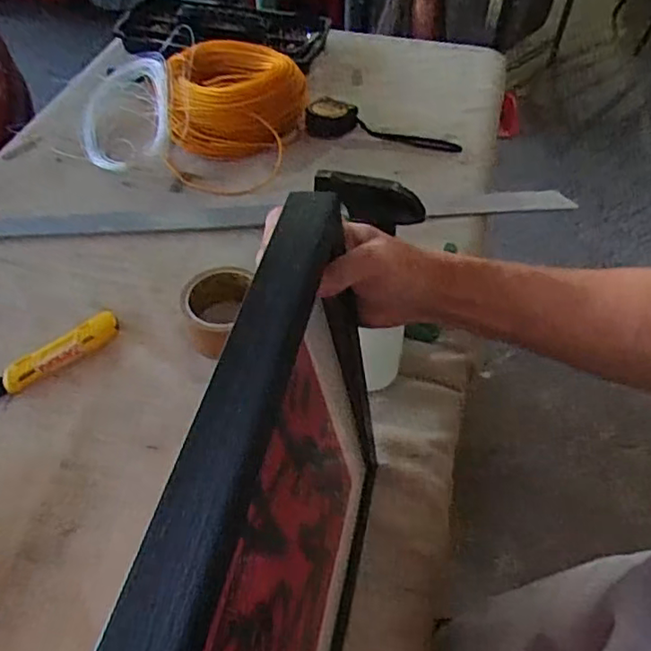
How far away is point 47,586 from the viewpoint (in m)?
0.508

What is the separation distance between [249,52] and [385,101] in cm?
23.0

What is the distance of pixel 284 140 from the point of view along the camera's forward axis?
91.6cm

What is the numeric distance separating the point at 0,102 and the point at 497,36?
1919mm

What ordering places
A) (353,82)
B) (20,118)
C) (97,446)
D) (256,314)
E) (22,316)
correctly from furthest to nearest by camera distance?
(20,118) > (353,82) > (22,316) > (97,446) > (256,314)

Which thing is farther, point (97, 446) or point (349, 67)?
point (349, 67)

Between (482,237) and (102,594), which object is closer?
(102,594)

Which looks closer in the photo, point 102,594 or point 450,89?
point 102,594

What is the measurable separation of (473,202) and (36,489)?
624mm

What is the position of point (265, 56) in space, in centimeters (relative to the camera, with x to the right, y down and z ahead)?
(-9.3, -41.7, 94.6)

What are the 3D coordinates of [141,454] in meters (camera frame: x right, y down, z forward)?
(-0.177, 0.124, 0.586)

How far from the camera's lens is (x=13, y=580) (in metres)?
0.512

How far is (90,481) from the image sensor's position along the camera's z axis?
57.1 centimetres

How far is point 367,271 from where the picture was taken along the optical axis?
1.214ft

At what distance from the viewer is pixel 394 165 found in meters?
0.910

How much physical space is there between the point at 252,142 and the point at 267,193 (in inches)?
3.84

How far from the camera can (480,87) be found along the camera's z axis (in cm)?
108.4

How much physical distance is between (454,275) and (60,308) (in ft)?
1.649

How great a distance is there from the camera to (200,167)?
88.8 centimetres

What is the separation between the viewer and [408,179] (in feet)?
2.937

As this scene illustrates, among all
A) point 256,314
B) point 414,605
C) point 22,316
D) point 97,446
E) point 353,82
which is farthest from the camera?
point 353,82

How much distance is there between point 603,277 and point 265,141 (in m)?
0.605

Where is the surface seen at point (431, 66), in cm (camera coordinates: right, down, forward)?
(19.2, -46.8, 110.1)
